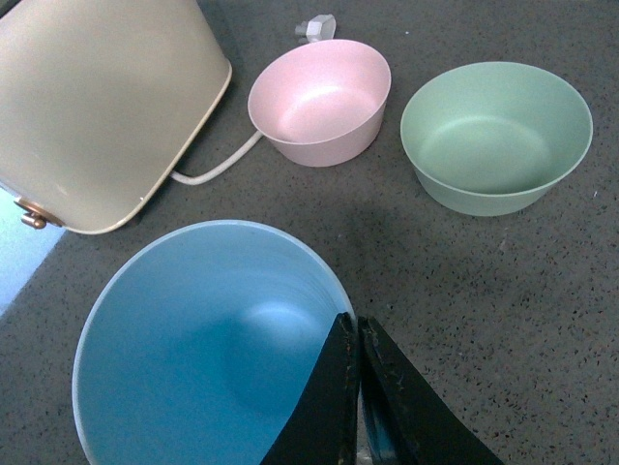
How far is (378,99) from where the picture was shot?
12.93 inches

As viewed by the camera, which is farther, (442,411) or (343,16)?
(343,16)

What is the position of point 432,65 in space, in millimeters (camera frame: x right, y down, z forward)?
(116, -162, 362)

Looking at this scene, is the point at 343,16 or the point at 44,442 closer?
the point at 44,442

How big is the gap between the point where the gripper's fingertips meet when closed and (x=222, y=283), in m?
0.06

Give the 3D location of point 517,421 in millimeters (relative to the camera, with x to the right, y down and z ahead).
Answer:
(117, 104, 215)

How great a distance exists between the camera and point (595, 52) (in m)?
0.32

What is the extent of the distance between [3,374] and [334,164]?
1.075ft

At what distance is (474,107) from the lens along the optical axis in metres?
0.31

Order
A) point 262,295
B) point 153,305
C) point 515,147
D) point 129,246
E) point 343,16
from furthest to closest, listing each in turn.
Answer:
point 343,16 > point 129,246 > point 515,147 > point 262,295 > point 153,305

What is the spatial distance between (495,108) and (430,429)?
30.4 cm

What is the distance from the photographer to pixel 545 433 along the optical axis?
0.21 m

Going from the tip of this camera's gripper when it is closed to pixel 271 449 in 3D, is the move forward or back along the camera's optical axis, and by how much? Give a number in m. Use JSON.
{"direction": "back", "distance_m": 0.042}

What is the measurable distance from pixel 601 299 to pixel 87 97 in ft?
1.21

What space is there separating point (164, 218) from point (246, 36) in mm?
257

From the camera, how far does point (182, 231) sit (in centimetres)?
11.9

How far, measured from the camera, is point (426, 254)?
0.900 ft

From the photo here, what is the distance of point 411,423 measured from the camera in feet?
0.20

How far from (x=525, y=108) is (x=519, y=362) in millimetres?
186

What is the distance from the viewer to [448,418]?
0.209 feet

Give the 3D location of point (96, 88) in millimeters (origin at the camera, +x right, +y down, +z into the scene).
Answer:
(-155, -108, 278)

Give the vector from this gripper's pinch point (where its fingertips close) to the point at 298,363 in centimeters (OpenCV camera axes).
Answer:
(-1.3, 2.9, 5.7)

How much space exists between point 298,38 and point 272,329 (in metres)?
0.38

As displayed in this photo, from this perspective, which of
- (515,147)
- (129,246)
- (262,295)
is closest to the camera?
(262,295)

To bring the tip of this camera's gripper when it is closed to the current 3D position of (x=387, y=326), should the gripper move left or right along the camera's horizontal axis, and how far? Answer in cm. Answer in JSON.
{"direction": "right", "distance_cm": 4.4}

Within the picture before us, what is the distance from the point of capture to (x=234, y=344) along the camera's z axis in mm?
161

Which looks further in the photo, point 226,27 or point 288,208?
point 226,27
